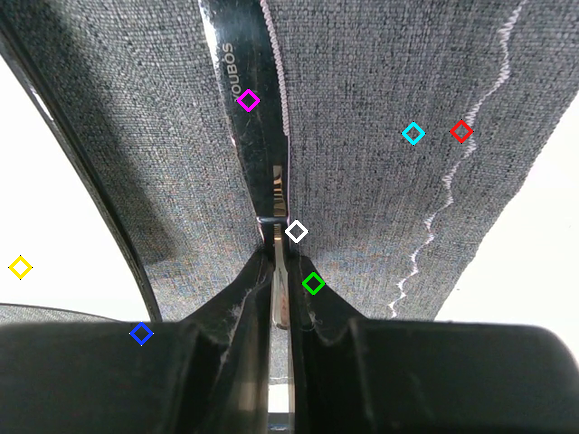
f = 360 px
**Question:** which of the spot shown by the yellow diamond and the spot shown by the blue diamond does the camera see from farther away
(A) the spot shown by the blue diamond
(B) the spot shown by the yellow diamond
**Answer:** (B)

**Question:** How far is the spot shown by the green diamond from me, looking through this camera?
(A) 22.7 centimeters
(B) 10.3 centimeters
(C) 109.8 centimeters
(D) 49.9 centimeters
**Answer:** (B)

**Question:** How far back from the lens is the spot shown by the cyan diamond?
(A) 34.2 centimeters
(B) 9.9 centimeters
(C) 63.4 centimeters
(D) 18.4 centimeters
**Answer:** (B)

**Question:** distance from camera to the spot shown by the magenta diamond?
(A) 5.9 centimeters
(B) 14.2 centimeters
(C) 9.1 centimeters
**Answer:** (C)

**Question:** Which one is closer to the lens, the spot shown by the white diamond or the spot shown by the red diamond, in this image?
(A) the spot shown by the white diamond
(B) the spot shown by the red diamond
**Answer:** (B)

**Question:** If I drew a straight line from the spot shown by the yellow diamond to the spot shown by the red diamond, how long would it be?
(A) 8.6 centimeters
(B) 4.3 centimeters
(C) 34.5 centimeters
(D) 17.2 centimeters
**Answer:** (D)

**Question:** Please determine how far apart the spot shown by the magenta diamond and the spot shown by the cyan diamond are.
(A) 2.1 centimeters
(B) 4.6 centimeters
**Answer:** (B)

